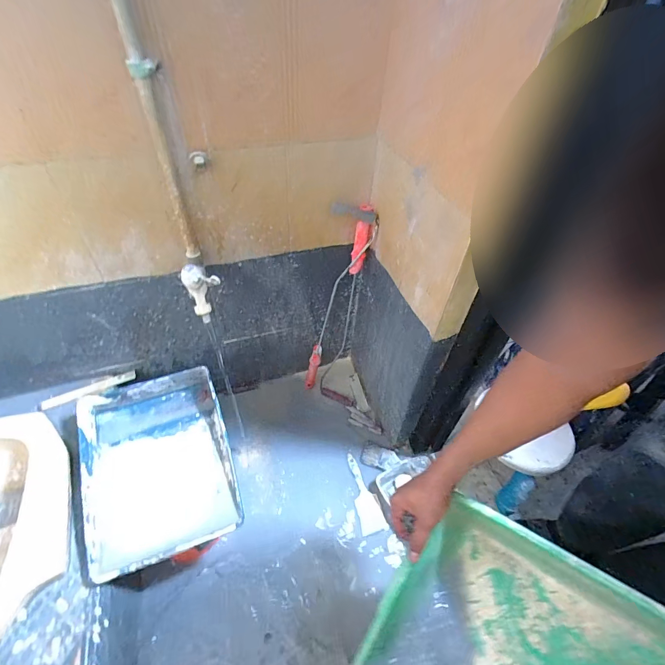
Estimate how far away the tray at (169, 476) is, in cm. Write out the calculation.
Endpoints: (127, 385), (171, 558)
True size: about 37.3 cm
Apparent size = sqrt((171 - 127)^2 + (558 - 385)^2) = 179 px
Focal length: about 350 px
Depth = focal length * true size / apparent size = 350 * 37.3 / 179 = 72.9 cm
